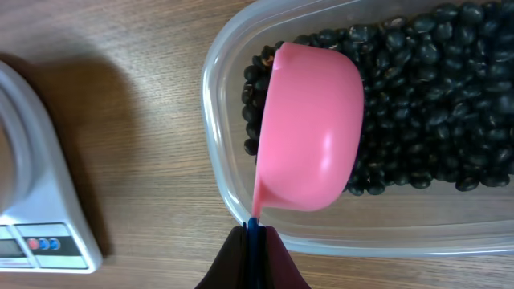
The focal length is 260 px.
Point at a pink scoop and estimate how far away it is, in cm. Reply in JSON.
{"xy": [315, 99], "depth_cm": 8.9}
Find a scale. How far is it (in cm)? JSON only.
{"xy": [49, 245], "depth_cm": 24.8}
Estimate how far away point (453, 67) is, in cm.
12.6
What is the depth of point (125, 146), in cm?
22.3
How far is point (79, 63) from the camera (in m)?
0.21
